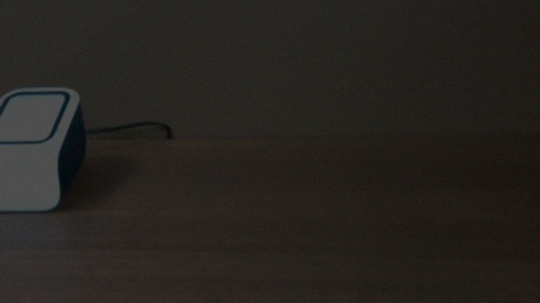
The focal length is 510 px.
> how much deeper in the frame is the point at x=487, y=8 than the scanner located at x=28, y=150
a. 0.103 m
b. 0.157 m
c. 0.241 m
a. 0.103 m
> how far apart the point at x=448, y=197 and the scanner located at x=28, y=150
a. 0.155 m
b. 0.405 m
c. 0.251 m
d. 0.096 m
b. 0.405 m
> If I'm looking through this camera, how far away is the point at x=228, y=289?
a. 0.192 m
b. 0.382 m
b. 0.382 m
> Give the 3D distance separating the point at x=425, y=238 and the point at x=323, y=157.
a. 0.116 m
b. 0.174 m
b. 0.174 m
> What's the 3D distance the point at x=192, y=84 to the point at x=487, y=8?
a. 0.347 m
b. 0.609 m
a. 0.347 m
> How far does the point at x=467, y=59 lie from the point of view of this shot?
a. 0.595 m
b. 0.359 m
a. 0.595 m
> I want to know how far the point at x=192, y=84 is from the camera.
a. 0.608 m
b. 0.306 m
a. 0.608 m
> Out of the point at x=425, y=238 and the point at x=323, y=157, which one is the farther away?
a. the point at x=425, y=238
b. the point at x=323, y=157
b. the point at x=323, y=157
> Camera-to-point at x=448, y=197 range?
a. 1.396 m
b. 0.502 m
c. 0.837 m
b. 0.502 m
